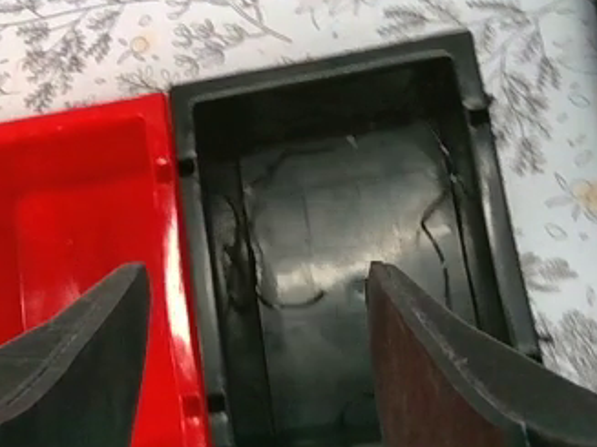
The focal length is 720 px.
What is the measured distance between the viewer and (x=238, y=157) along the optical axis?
13.56 inches

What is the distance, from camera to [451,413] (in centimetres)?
8.5

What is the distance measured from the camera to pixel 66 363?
0.296 ft

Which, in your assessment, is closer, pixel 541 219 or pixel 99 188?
pixel 541 219

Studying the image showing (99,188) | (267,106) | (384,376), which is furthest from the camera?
(99,188)

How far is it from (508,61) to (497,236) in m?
0.122

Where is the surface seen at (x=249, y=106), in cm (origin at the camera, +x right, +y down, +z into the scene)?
(-2.0, -4.8, 29.2)

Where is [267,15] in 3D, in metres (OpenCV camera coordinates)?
(-0.016, -0.107, 0.363)

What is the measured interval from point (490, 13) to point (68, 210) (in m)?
0.231

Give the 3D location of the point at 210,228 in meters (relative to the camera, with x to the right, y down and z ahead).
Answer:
(-0.034, 0.002, 0.277)

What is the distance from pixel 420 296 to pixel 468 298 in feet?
0.709

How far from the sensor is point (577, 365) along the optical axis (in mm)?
324

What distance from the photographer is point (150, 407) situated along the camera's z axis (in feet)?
1.121

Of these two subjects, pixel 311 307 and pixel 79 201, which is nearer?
pixel 311 307

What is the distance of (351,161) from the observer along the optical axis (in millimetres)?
344

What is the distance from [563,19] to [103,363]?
0.306 m

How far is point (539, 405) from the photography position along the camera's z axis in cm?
7.9

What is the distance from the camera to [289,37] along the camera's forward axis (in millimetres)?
359

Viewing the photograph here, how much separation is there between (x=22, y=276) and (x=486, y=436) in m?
0.327

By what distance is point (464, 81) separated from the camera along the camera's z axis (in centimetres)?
26.5

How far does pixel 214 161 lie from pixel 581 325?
17.7cm

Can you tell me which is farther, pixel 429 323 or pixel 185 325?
pixel 185 325

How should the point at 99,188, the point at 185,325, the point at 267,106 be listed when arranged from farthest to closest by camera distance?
the point at 99,188, the point at 267,106, the point at 185,325
